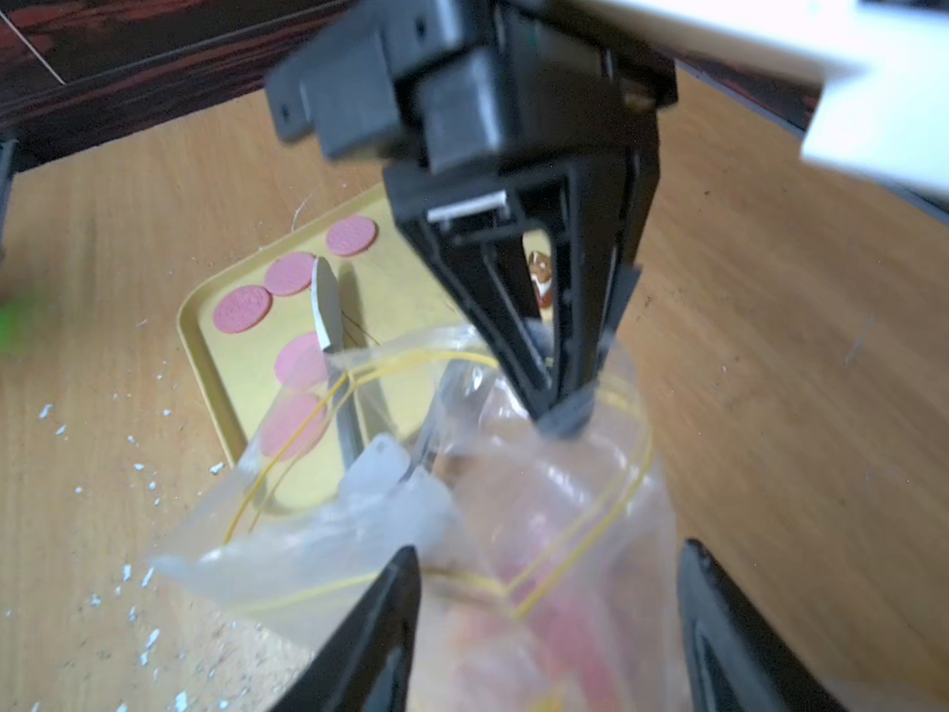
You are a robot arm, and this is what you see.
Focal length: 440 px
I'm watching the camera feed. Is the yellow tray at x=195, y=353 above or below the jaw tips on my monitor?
above
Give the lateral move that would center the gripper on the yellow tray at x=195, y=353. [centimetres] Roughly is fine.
left: 25
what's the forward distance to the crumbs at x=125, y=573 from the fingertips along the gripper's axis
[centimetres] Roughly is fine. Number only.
10
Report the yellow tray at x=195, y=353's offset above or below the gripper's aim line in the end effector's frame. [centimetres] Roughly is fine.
down: 8
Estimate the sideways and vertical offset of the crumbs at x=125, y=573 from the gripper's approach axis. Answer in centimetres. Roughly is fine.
left: 23 / down: 15
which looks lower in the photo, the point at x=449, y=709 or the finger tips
the point at x=449, y=709
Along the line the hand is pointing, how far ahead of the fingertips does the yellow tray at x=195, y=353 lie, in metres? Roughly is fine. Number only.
0.21
